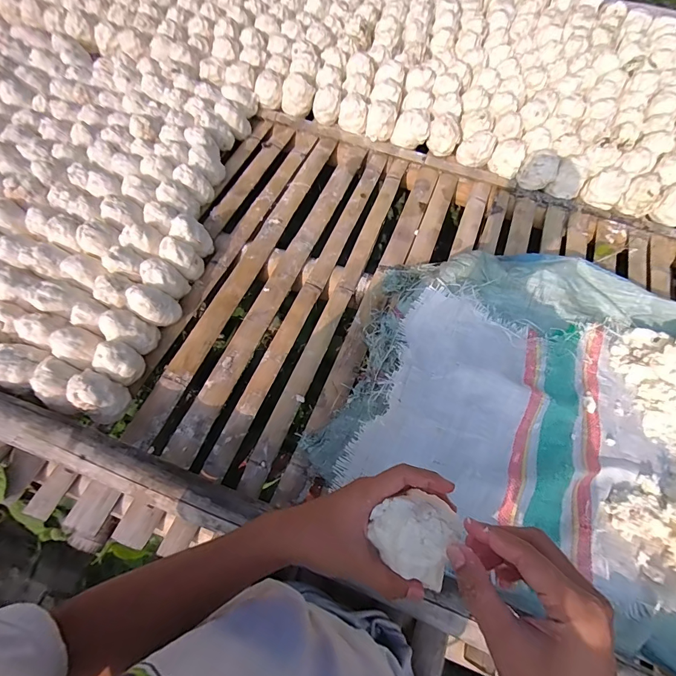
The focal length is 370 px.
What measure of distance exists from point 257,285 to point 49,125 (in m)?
0.591

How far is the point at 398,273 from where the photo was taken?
30.64 inches

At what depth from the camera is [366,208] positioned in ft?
2.960

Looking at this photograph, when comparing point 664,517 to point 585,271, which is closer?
point 664,517

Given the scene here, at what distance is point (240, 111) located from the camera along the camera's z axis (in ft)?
3.064

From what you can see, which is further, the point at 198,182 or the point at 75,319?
the point at 198,182

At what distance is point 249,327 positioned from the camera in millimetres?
713

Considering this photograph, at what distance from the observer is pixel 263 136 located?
0.983 m

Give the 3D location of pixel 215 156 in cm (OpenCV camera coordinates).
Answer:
(-28.3, -42.0, 85.7)

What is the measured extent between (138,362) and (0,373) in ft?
0.591

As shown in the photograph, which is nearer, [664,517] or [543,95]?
[664,517]

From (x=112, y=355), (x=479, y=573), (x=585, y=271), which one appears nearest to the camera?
(x=479, y=573)

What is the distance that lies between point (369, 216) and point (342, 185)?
0.370 feet

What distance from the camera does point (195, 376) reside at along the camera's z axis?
0.664m

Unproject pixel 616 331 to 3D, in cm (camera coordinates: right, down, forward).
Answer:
(56.7, -1.4, 75.4)

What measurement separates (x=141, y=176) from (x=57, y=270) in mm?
253

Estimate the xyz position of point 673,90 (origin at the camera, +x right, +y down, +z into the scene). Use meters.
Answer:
(0.917, -0.677, 1.014)

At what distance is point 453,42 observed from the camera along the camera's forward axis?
3.584ft

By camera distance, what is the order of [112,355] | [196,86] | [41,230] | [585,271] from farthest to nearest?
1. [196,86]
2. [585,271]
3. [41,230]
4. [112,355]

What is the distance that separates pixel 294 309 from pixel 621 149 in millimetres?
913

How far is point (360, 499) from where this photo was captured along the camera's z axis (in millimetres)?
332

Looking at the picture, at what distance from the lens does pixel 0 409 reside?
20.65 inches

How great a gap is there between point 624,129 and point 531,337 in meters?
0.664
